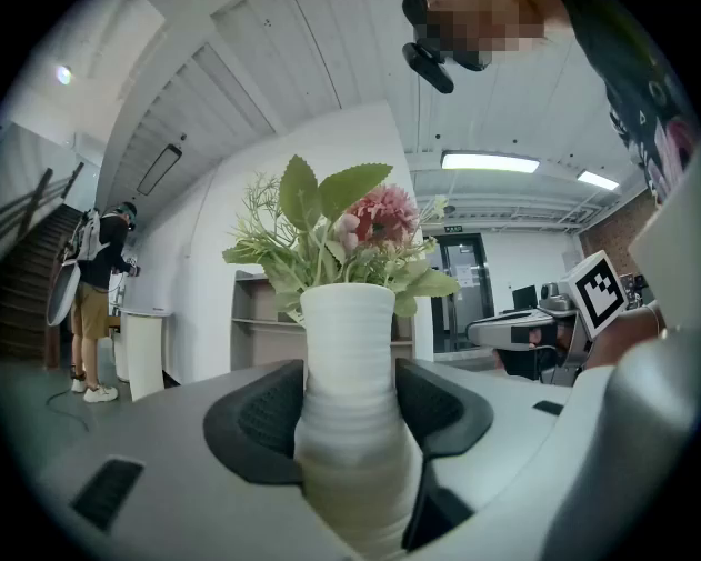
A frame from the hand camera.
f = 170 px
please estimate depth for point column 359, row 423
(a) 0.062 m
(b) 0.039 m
a
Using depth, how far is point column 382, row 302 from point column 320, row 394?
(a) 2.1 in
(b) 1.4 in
a
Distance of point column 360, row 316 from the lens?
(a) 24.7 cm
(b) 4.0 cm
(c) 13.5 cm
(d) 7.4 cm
d
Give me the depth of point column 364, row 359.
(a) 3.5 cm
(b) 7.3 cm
b
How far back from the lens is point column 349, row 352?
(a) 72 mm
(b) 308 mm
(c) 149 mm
a
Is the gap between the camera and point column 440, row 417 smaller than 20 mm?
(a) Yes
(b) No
b
